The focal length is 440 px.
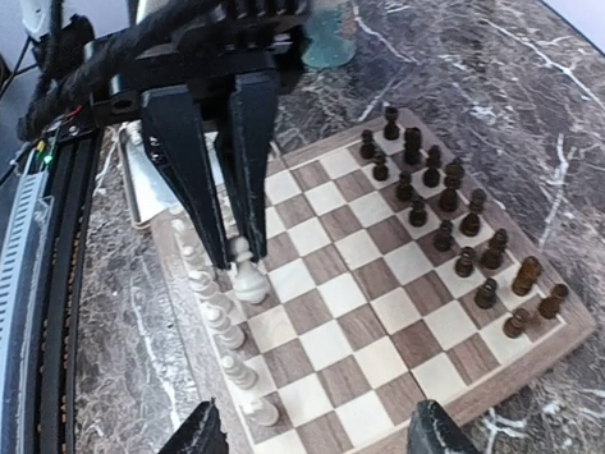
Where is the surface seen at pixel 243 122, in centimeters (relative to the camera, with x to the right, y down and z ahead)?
(-2.4, -4.3, 17.4)

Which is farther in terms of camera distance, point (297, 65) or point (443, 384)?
point (443, 384)

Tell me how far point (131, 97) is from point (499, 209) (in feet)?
1.01

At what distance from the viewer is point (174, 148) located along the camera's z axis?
0.549 ft

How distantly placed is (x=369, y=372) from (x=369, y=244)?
10.6 centimetres

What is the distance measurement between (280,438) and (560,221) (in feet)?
1.00

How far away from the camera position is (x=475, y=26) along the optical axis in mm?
562

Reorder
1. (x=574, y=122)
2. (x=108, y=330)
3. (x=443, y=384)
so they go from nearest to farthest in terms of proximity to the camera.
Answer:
(x=443, y=384), (x=108, y=330), (x=574, y=122)

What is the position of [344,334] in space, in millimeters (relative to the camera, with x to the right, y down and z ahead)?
(30, 78, 312)

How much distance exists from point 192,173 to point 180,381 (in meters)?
0.23

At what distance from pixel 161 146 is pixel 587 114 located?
0.48 meters

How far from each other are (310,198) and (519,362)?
0.727ft

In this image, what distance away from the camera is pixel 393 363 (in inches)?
11.53

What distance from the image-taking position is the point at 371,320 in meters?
0.31

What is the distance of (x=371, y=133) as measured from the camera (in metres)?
0.39

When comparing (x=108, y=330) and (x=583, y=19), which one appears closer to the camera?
(x=108, y=330)

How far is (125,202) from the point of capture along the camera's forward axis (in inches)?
18.04

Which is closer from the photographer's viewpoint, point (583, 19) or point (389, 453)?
point (389, 453)

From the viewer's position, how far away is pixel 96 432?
1.032 ft

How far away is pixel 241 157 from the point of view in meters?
0.18

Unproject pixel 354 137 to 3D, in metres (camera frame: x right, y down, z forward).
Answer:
(0.052, -0.088, 0.425)

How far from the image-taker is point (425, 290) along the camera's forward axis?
32.1 centimetres

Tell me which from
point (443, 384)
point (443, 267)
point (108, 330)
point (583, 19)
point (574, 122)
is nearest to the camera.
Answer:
point (443, 384)
